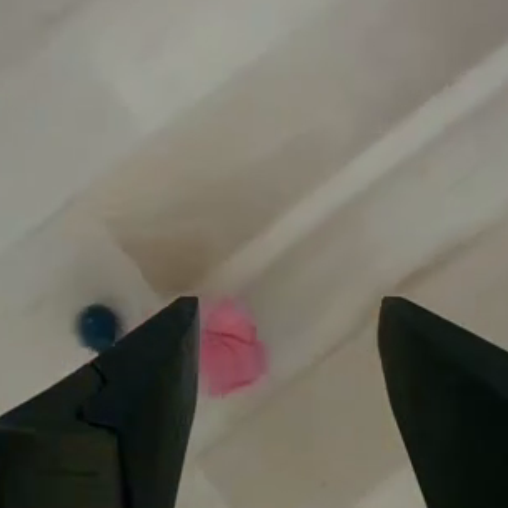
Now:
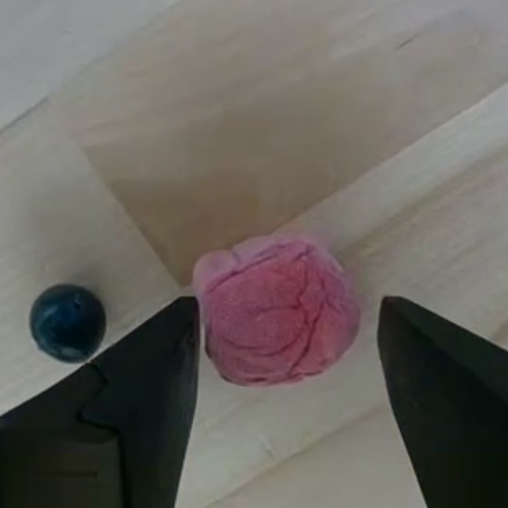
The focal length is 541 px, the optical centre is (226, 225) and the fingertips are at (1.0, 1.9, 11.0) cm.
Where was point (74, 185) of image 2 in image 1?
[94, 246]
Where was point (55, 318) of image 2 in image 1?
[91, 325]
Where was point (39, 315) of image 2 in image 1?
[83, 323]
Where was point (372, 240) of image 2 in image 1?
[283, 262]
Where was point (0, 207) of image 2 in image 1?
[49, 262]
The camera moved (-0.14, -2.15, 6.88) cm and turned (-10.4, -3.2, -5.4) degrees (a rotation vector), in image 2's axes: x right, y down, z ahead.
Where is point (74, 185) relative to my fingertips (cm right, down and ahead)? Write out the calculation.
Same point in image 1: (94, 246)
Lens distortion: small
With the camera's turn undone = (94, 246) rotated by (10.4, 3.2, 5.4) degrees = (128, 137)
Disparity in x = 128 − 74 = 54 px
Pixels from centre = 128 − 226 = -98 px
Depth = (focal length × move right − pixels from centre × move ahead) ÷ disparity = (541 × (-0.14) − (-98) × 6.88) ÷ 54 = (-75.74 − (-674.24)) ÷ 54 = 598.5 ÷ 54 = 11.1 cm
Right of the camera = (x − centre x) × depth ÷ focal length = (74 − 226) × 11.1 ÷ 541 = -3.1 cm
Down from the camera = (y − centre y) × depth ÷ focal length = (185 − 225) × 11.1 ÷ 541 = -0.8 cm
From the fingertips = (right, down, depth) − fingertips = (-3.1, -0.8, 11.1) − (1.0, 1.9, 11.0) = (-4.1, -2.7, 0.1) cm
Between the fingers? no
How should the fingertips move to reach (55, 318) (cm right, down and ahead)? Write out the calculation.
Same point in image 1: (91, 325)
Lens distortion: small
With the camera's turn undone = (91, 325) rotated by (10.4, 3.2, 5.4) degrees = (120, 214)
Disparity in y = 214 − 318 = -104 px
Pixels from centre = 214 − 225 = -11 px
Depth = (focal length × move down − pixels from centre × move ahead) ÷ disparity = (541 × (-2.15) − (-11) × 6.88) ÷ (-104) = (-1163.15 − (-75.68)) ÷ (-104) = -1087.47 ÷ (-104) = 10.5 cm
Right of the camera = (x − centre x) × depth ÷ focal length = (55 − 226) × 10.5 ÷ 541 = -3.3 cm
Down from the camera = (y − centre y) × depth ÷ focal length = (318 − 225) × 10.5 ÷ 541 = 1.8 cm
From the fingertips = (right, down, depth) − fingertips = (-3.3, 1.8, 10.5) − (1.0, 1.9, 11.0) = (-4.3, -0.1, -0.5) cm
Between the fingers? maybe
